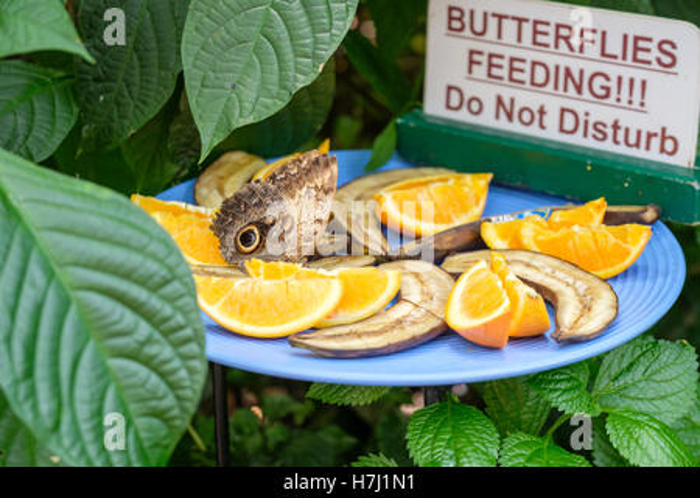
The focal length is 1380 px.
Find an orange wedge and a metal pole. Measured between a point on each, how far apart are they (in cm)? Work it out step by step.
Orange wedge: pixel (353, 287), depth ≈ 97.8 cm
Metal pole: pixel (220, 414), depth ≈ 109.4 cm
Difference across the image ≈ 14.8 cm
Depth difference = 109.4 - 97.8 = 11.6 cm
Total distance = √(difference across the image² + depth difference²) = √(14.8² + 11.6²) = 18.8 cm
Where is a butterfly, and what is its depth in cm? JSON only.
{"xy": [279, 212], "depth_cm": 100.9}
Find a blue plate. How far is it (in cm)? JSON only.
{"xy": [450, 347], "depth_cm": 93.1}
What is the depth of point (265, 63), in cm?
97.0
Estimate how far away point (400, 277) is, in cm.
98.9
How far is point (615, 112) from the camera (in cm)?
112.9
